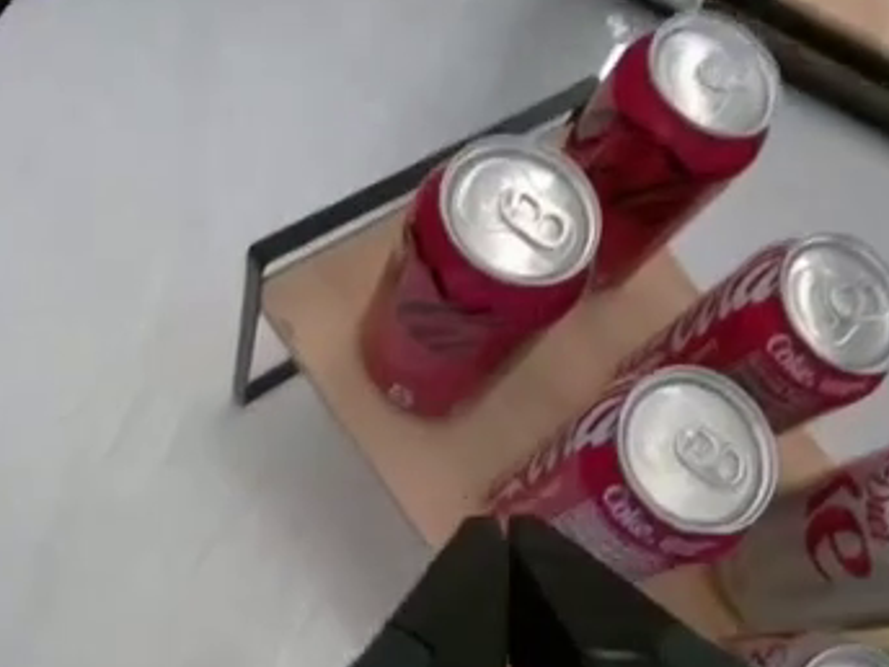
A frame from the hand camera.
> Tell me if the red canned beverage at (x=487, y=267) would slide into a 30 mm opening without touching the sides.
No.
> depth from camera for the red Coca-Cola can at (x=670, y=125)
About 306 mm.
